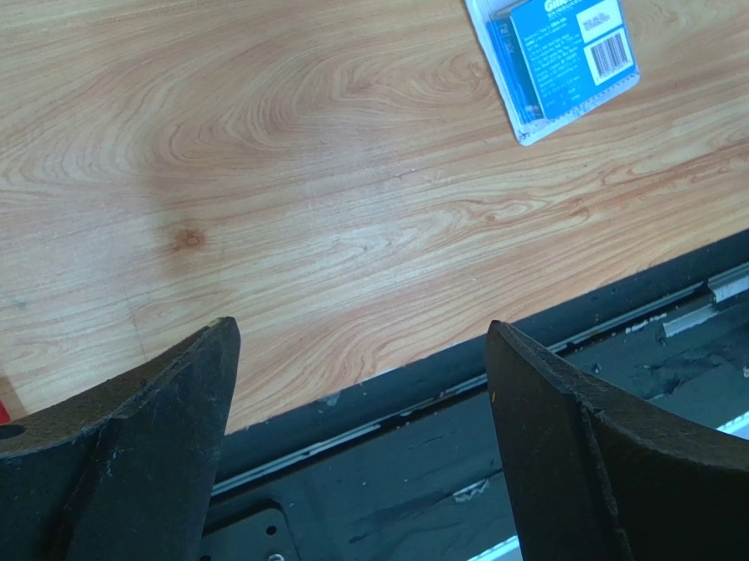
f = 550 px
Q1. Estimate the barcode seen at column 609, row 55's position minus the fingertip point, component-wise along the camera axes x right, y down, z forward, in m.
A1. (0.155, -0.151, 0.191)

